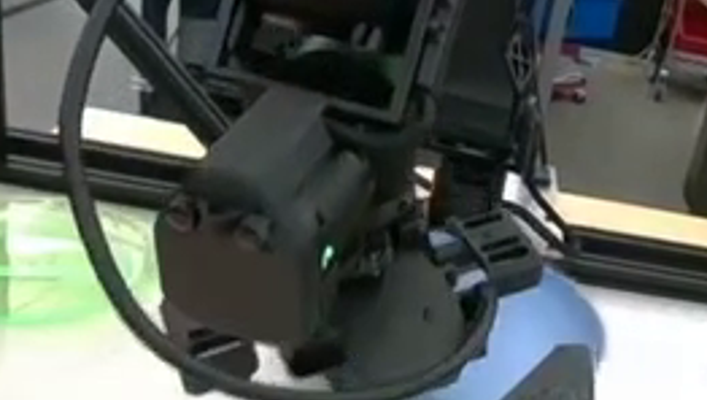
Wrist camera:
> What's the distance from my viewpoint to the point at (514,304)?
[A] 57.6 cm [B] 27.7 cm [C] 119.9 cm
A
> How far back from the lens is the point at (184,104)?
[A] 135.2 cm [B] 66.0 cm
B
> the depth at the point at (441,309)?
[A] 52.8 cm [B] 113.1 cm [C] 36.1 cm [D] 77.3 cm
C
> Which has the larger distance to the camera, the point at (648,117) or the point at (346,125)?
[A] the point at (346,125) [B] the point at (648,117)
B
> In this photo, does the point at (360,241) lie less than 10 cm from the point the shot was taken from?
[A] No [B] Yes
A
> How far into the scene is the point at (702,50), counting from the camera?
[A] 180.1 cm [B] 263.8 cm [C] 386.6 cm [D] 566.5 cm
C
